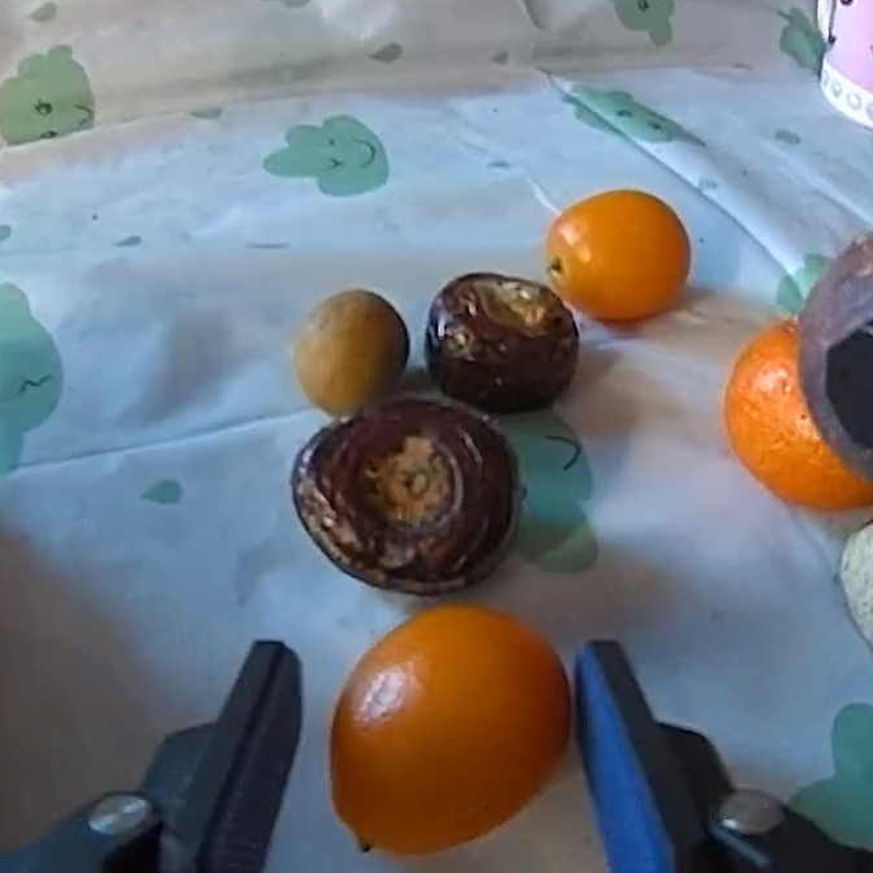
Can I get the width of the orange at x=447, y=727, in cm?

About 3.9 centimetres

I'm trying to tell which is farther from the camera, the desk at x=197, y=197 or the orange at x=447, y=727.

The desk

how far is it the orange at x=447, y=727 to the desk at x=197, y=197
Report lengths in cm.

About 21.3 centimetres

